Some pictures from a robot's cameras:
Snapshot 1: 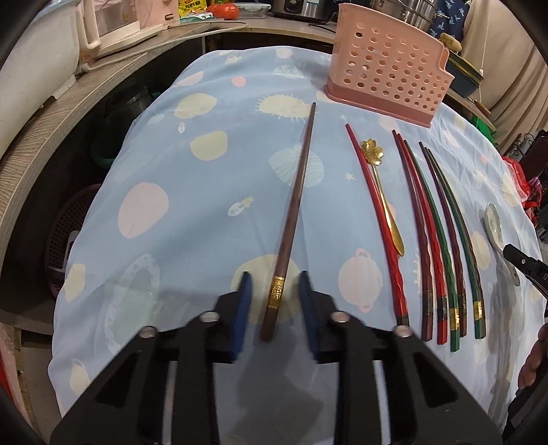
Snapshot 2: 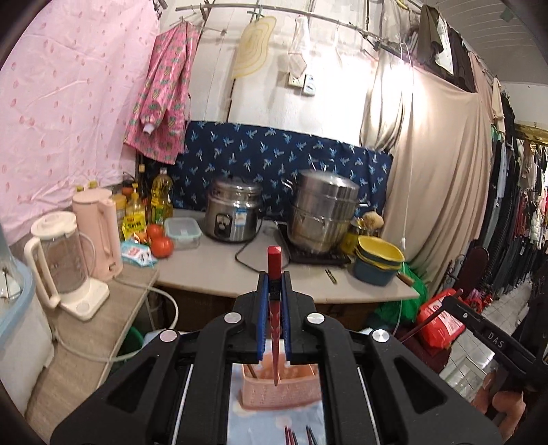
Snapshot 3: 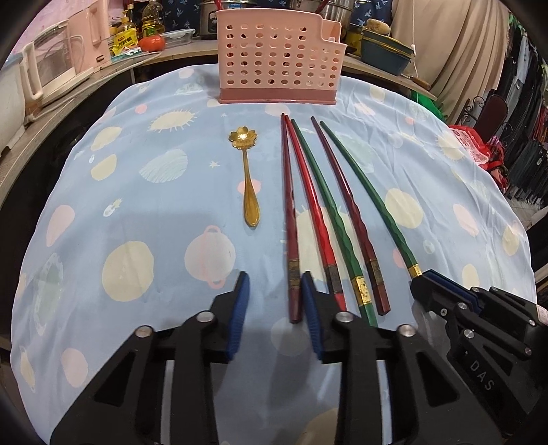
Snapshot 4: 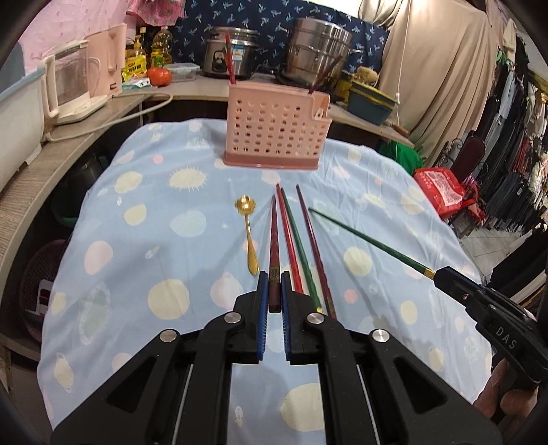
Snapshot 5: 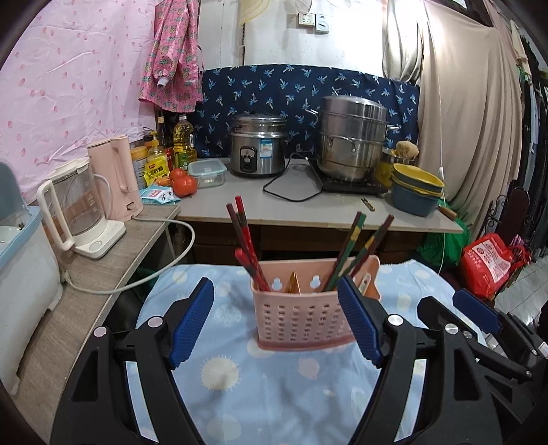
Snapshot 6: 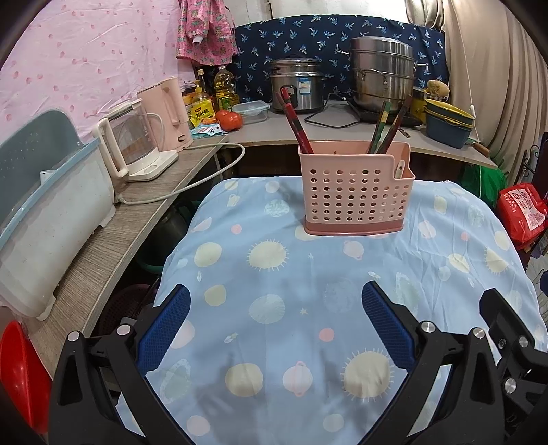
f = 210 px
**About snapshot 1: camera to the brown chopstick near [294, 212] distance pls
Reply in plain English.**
Maybe 15.0 cm.

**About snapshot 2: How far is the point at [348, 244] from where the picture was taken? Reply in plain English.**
Somewhere near 101.2 cm.

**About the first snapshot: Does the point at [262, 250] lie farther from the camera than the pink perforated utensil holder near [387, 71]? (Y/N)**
N.

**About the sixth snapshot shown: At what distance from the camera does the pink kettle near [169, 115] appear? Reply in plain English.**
About 51.7 cm.

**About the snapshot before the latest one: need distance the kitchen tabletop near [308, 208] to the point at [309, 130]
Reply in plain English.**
Best guess: 58.2 cm.

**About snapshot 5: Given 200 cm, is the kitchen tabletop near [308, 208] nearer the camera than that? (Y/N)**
Y.

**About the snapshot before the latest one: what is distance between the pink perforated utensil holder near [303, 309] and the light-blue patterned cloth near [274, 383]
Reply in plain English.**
Just about 13.6 cm.

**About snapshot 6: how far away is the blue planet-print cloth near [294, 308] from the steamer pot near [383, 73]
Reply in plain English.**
Approximately 80.7 cm.

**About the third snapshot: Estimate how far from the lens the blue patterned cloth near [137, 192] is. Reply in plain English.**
About 15.4 cm from the camera.

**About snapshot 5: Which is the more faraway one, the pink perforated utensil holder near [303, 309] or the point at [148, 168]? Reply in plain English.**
It would be the point at [148, 168].

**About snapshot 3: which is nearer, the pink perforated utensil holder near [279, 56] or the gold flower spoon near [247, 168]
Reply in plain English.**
Looks like the gold flower spoon.

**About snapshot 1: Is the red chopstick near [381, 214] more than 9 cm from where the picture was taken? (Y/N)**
Y.

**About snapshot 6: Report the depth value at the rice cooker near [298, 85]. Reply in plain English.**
Approximately 73.5 cm.

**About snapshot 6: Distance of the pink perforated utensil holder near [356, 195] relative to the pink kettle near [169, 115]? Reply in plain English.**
The distance is about 56.3 cm.

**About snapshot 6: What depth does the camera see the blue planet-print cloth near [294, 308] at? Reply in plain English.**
26.4 cm, roughly.

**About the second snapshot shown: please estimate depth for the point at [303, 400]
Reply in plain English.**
About 31.2 cm from the camera.

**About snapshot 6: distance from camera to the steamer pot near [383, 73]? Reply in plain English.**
About 54.9 cm from the camera.

